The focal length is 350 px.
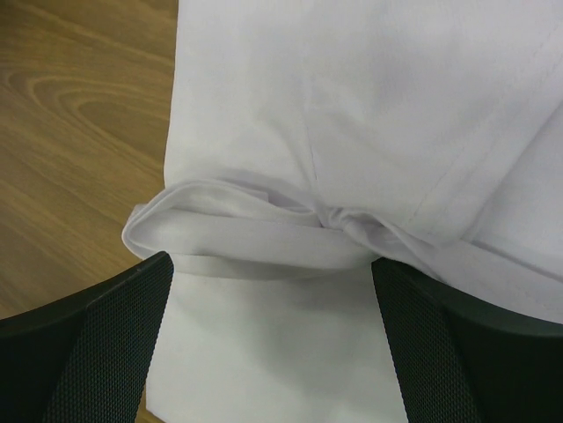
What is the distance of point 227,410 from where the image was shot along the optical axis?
0.685ft

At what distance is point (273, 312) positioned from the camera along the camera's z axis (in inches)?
7.08

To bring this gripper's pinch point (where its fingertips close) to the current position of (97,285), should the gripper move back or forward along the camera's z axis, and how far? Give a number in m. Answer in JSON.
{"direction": "back", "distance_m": 0.044}

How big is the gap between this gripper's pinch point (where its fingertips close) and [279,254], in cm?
0.9

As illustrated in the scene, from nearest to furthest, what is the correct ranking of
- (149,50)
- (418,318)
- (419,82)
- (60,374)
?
1. (60,374)
2. (418,318)
3. (419,82)
4. (149,50)

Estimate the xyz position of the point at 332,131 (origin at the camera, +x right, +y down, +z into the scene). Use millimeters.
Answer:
(21, -35, 149)

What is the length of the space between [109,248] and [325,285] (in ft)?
0.56

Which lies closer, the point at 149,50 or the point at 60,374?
the point at 60,374

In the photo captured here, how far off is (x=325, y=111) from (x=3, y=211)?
0.33m

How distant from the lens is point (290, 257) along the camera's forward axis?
0.15 m

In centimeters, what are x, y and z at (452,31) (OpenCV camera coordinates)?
(6.3, -6.8, 12.8)

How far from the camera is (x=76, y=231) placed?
0.27m

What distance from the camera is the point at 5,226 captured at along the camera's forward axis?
0.32m

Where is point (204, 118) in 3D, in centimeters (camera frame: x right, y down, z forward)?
(-4.3, -5.1, 18.6)

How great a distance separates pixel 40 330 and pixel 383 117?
0.429 ft

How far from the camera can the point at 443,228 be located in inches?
5.05

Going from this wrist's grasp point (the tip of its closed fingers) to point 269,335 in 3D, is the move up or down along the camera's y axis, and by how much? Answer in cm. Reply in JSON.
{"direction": "down", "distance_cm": 4.5}

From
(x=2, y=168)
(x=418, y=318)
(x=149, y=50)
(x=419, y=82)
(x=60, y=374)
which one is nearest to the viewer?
(x=60, y=374)

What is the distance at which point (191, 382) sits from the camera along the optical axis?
0.722 ft

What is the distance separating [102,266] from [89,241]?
0.02m

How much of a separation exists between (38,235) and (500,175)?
33.8cm

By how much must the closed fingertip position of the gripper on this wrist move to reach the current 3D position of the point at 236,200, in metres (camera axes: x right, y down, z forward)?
(-0.017, -0.026, 0.019)

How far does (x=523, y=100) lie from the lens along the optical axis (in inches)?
4.79

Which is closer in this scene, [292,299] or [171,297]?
[292,299]

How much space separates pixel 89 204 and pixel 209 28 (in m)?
0.16

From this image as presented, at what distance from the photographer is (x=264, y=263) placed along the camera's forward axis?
16.6 centimetres

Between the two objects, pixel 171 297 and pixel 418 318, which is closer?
pixel 418 318
